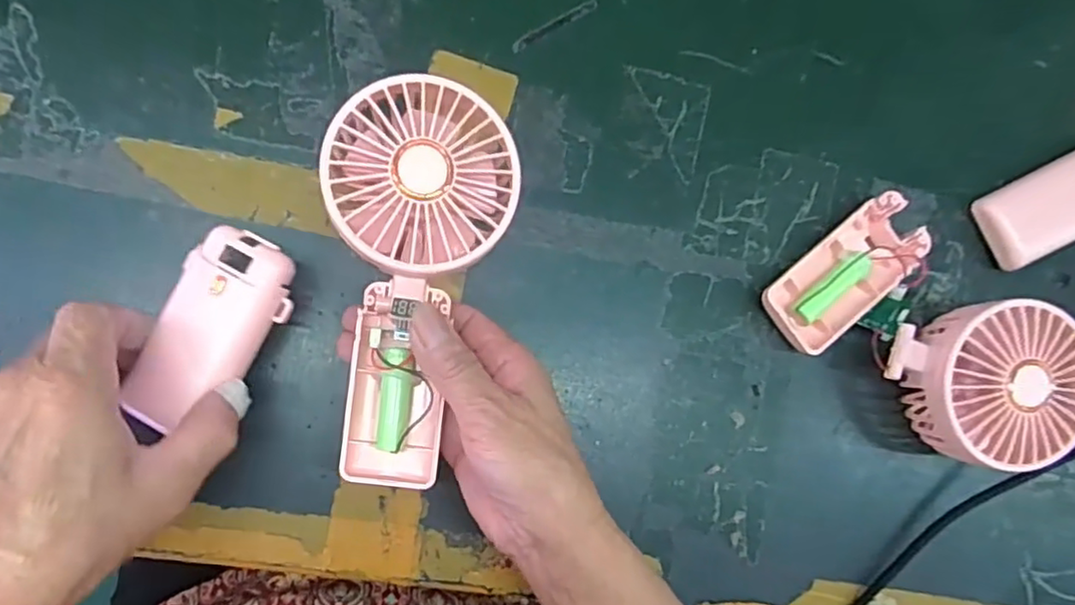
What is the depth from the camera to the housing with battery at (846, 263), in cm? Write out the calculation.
Edge pixels: (771, 320), (906, 200)
Actual size across the line of sight ~ 9.7 cm
Size in pixels = sqrt((906 - 771)**2 + (320 - 200)**2) = 181 px
Focal length ~ 650 px
Depth = focal length * actual size / size in pixels = 650 * 9.7 / 181 = 34.8 cm
